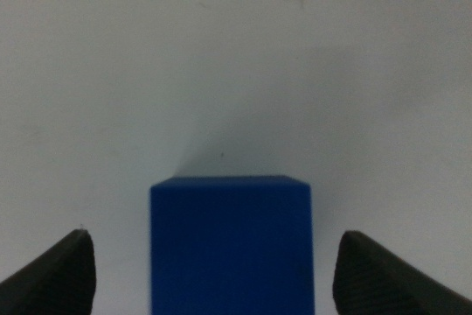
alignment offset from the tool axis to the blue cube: 7 mm to the right, then 7 mm up.
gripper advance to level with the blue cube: 7 mm.
